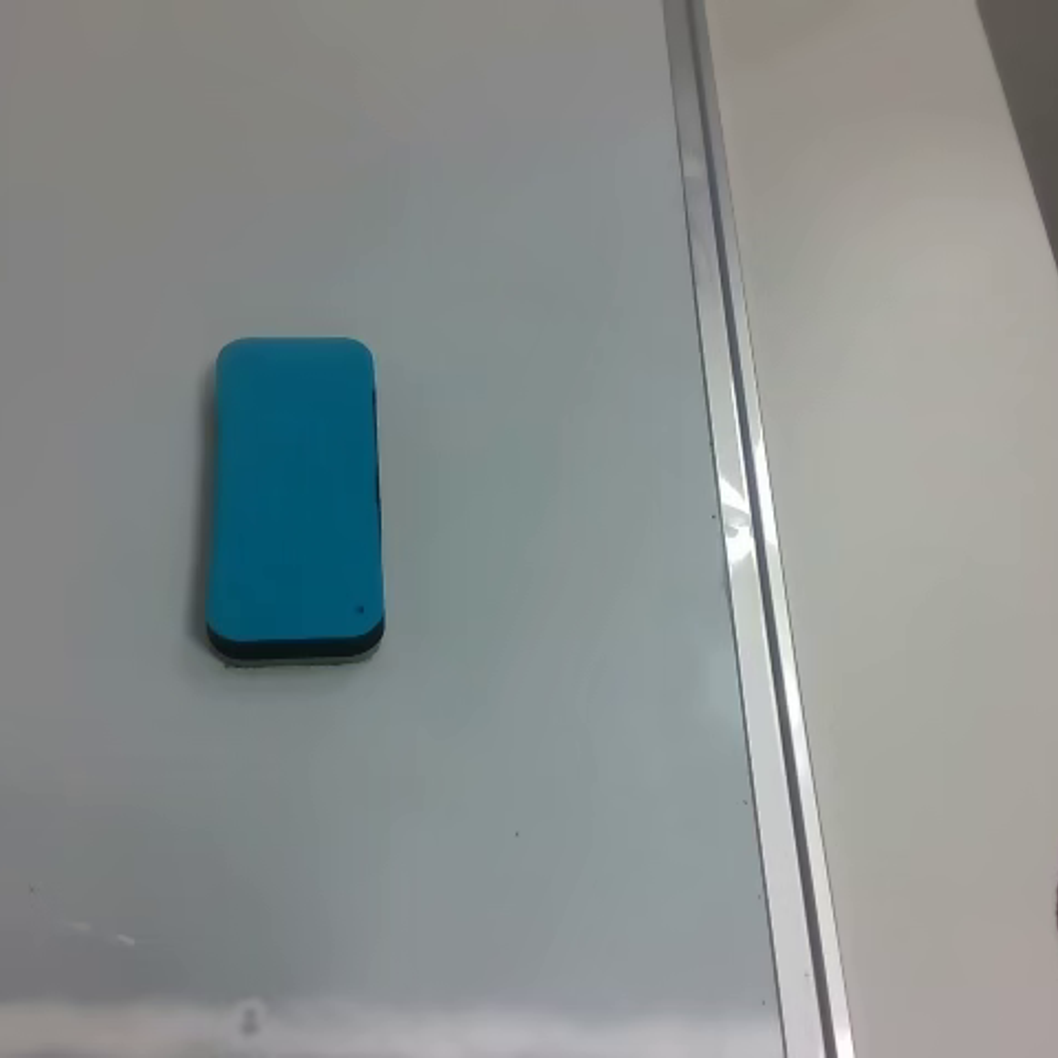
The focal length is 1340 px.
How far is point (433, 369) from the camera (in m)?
0.492
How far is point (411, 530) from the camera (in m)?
0.450
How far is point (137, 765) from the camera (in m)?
0.390
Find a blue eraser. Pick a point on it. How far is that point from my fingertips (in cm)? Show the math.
Where the fingertips would meet: at (519, 865), depth ~ 12.0 cm
Blue eraser: at (294, 549), depth ~ 41.2 cm
Ahead = object depth - fingertip depth = 41.2 - 12.0 = 29.2 cm
Right of the fingertips ~ -6.3 cm
Down from the fingertips ~ -2.4 cm
Total distance = sqrt(ahead**2 + right**2 + down**2) = sqrt(29.2**2 + (-6.3)**2 + (-2.4)**2) = 30.0 cm
